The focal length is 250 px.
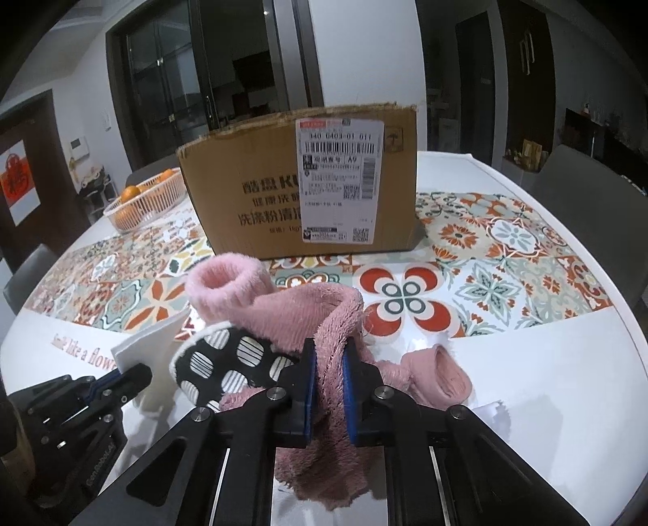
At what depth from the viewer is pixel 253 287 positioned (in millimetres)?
184

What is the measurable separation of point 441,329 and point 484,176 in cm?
44.9

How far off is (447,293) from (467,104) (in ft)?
11.460

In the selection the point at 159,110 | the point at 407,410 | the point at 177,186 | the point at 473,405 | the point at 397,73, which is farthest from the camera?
the point at 159,110

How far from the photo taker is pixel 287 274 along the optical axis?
0.259m

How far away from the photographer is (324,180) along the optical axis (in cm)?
21.2

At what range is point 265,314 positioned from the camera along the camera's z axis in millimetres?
149

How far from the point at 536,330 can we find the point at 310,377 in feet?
0.666

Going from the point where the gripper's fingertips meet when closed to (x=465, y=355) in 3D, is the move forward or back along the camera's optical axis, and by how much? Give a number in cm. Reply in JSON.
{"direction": "forward", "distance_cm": 3.3}

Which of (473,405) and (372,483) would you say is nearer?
(372,483)

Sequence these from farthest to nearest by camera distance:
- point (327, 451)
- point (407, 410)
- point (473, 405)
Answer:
point (473, 405) > point (327, 451) > point (407, 410)

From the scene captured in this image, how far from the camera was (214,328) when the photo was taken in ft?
0.476

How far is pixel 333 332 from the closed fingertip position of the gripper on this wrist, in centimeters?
1.3

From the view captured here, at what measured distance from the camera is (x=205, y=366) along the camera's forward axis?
0.137 m

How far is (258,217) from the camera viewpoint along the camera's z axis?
0.794 feet

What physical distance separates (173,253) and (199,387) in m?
0.278

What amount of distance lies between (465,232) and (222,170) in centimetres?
28.9

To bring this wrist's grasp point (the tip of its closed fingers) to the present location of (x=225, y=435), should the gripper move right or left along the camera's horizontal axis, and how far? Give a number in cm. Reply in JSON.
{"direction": "left", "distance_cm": 3.3}

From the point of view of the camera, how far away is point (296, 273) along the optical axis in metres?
0.259

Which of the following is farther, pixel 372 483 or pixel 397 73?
pixel 397 73

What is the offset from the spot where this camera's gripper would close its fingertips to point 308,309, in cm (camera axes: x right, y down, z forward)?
(-1.3, -1.8, 1.8)

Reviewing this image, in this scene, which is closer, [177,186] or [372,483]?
[372,483]

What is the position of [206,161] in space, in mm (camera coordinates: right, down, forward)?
(-115, -112, 199)

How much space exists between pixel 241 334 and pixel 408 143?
197 millimetres

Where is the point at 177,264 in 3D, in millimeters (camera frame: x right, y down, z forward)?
(-212, -20, 308)

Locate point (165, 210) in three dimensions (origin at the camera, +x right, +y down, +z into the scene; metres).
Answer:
(-0.398, -0.167, 0.503)

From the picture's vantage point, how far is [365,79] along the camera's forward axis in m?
1.029
